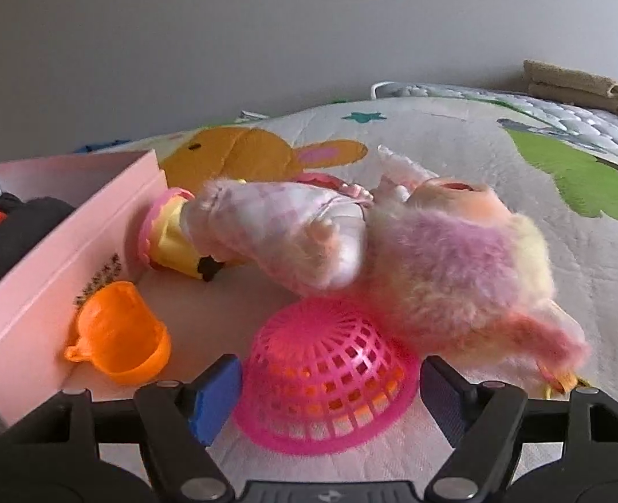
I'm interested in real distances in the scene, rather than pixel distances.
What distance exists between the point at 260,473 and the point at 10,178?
339mm

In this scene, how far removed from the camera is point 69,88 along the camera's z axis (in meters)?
1.081

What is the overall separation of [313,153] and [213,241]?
0.220 m

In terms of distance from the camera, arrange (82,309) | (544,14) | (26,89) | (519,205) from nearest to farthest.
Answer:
(82,309) → (519,205) → (544,14) → (26,89)

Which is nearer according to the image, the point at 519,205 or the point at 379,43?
the point at 519,205

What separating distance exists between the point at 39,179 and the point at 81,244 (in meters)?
0.157

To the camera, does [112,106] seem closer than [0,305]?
No

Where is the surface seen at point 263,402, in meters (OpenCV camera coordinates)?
(-0.017, 0.056, 0.152)

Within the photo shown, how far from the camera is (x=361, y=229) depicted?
0.150 metres

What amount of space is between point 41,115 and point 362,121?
120.8 cm

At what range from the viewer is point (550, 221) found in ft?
0.840

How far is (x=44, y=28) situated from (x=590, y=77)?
145.2cm

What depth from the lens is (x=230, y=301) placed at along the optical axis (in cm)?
24.4

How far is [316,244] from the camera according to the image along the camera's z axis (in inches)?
5.51

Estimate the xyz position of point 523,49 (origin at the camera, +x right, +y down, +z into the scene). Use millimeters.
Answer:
(519, -503, 869)

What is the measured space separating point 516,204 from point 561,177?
0.221 feet

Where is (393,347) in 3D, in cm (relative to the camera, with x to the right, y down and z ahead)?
(3.1, 3.5, 15.2)

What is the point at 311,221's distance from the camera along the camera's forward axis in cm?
14.8

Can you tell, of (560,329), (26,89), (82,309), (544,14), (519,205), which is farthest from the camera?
(26,89)

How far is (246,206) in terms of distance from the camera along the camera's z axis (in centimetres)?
16.4

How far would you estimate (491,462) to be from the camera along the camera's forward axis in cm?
5.9

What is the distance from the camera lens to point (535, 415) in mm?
78

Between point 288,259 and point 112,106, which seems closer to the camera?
point 288,259
